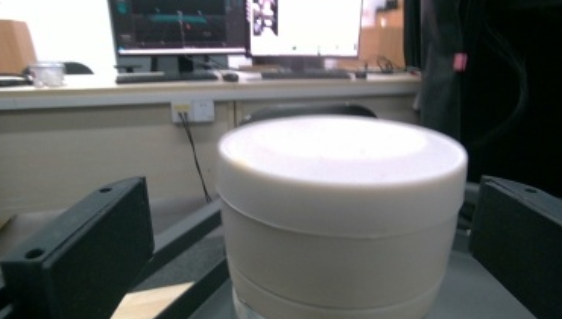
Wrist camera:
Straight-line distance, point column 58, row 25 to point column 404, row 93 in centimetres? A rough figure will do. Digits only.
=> 337
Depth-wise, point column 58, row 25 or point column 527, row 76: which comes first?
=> point column 527, row 76
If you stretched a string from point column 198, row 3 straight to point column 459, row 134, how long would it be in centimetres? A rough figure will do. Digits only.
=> 129
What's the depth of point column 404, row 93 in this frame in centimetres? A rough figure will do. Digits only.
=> 161
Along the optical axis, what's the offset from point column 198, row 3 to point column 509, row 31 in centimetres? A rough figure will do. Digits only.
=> -31
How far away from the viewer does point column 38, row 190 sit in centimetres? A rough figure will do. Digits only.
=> 132
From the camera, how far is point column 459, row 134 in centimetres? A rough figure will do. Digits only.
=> 133
